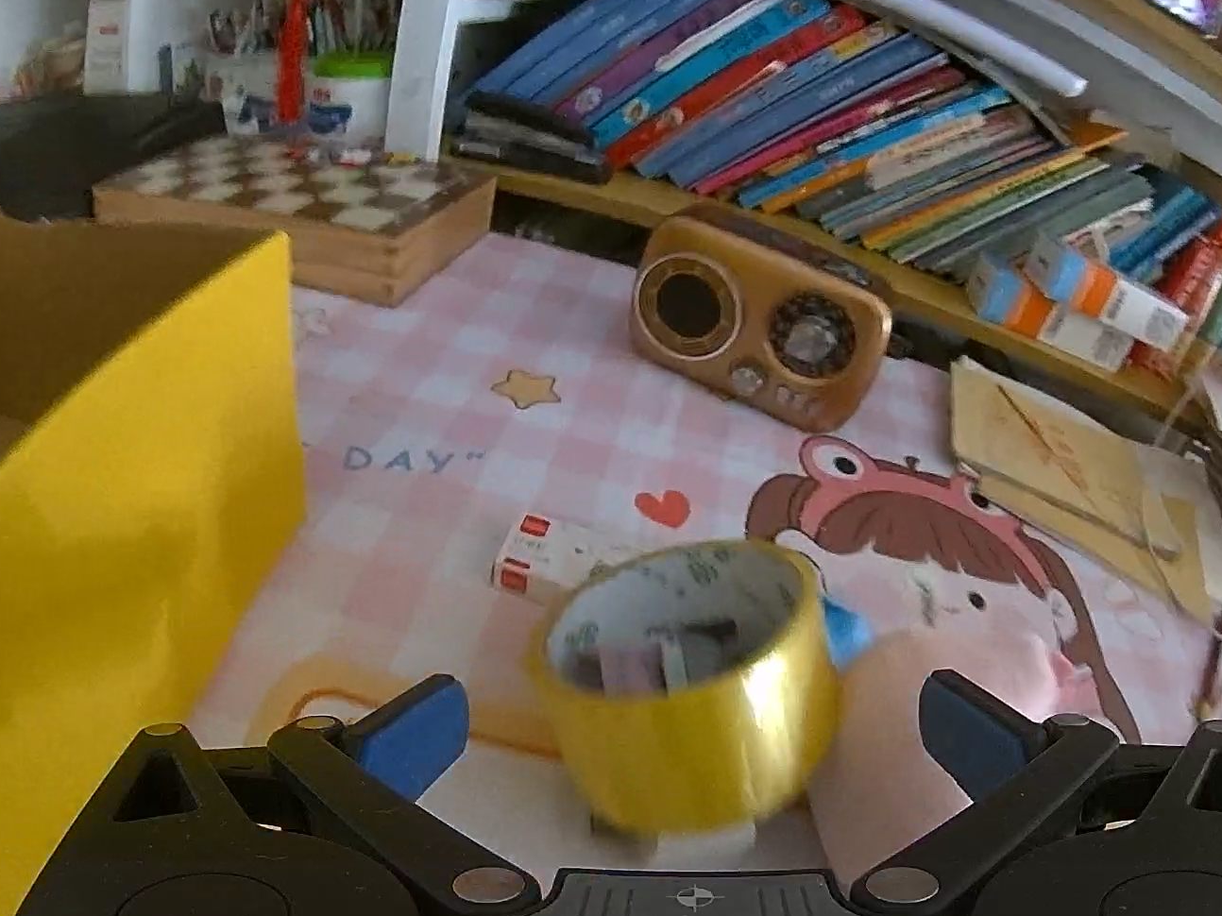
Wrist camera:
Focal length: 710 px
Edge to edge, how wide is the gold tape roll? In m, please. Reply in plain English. 0.075 m wide.
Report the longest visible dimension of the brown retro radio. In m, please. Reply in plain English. Somewhere around 0.138 m.
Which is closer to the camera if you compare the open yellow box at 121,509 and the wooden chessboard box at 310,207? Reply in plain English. That's the open yellow box.
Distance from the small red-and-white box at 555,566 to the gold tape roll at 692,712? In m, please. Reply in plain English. They're about 0.112 m apart.
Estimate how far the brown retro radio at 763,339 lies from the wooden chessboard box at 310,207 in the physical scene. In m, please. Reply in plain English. About 0.285 m apart.
